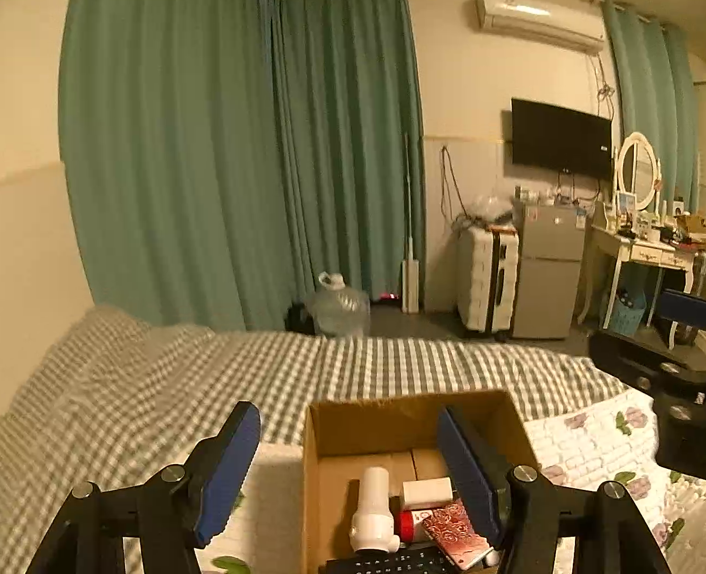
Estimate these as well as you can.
Operator: Please estimate how far point column 349, row 301 lies from point column 305, row 151. Use metres.
Robot: 1.10
Operator: Determine whether point column 577, row 387 is positioned farther from the camera than point column 305, row 151. Return a boolean.
Robot: false
Operator: Out of point column 263, row 508 and point column 349, row 301, which is closer in?
Robot: point column 263, row 508
Operator: From the camera's viewpoint, is point column 481, row 471 closer in than point column 438, row 240? Return a boolean.
Robot: true
Operator: Quick one: depth of point column 545, row 155? Use metres.
Robot: 1.67
Operator: From point column 545, row 155, how far is point column 263, row 508? Use metres.
Robot: 2.16
